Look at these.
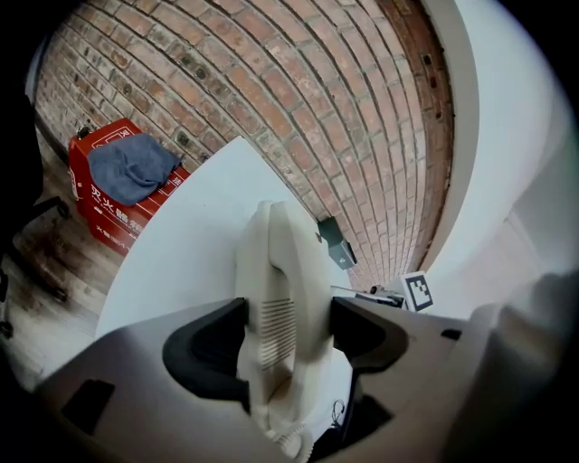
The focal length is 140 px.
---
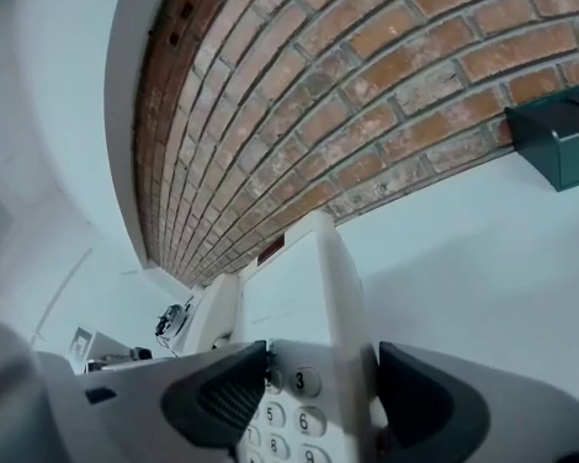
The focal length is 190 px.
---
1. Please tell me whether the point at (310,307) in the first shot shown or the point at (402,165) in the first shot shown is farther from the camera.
The farther one is the point at (402,165) in the first shot shown.
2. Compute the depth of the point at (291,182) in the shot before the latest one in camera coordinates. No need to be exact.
44cm.
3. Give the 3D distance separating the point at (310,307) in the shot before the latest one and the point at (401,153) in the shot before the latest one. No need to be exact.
It's about 58cm.
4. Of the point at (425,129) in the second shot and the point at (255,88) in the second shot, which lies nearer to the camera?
Going with the point at (425,129) in the second shot.
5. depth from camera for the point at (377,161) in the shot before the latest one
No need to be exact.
I'd estimate 40cm.
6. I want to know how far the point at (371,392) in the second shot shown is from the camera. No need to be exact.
About 6cm from the camera.
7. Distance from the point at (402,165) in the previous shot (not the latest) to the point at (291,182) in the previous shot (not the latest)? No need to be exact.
43cm
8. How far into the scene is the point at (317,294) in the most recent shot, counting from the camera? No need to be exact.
It's 9cm away.
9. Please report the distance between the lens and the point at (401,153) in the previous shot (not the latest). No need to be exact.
Maybe 37cm.
